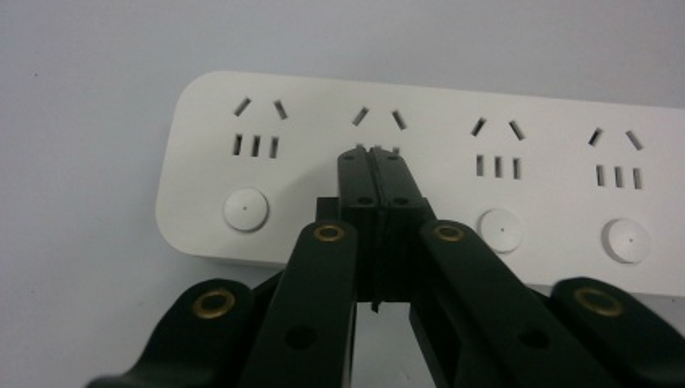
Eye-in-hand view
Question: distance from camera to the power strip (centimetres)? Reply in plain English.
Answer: The z-distance from the camera to the power strip is 12.1 cm.

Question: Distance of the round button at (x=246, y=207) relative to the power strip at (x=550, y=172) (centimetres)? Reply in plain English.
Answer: A straight line from the power strip at (x=550, y=172) to the round button at (x=246, y=207) would be 10.5 cm long.

